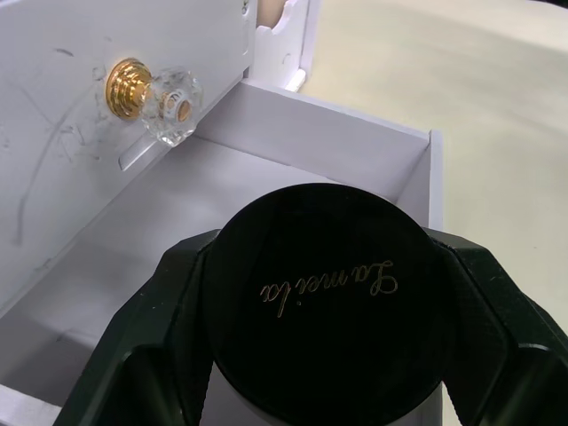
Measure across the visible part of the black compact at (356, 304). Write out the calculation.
True span: about 7.4 cm
Edges: (125, 304), (536, 304)
Apparent span = 536 - 125 = 411 px
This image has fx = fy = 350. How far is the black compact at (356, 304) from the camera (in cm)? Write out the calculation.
Distance = focal length * true span / apparent span = 350 * 7.4 / 411 = 6.3 cm
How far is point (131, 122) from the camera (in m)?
0.096
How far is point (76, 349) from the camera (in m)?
0.123
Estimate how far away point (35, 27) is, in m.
0.067
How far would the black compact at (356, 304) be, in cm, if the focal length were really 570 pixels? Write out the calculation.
Distance = focal length * true span / apparent span = 570 * 7.4 / 411 = 10.3 cm
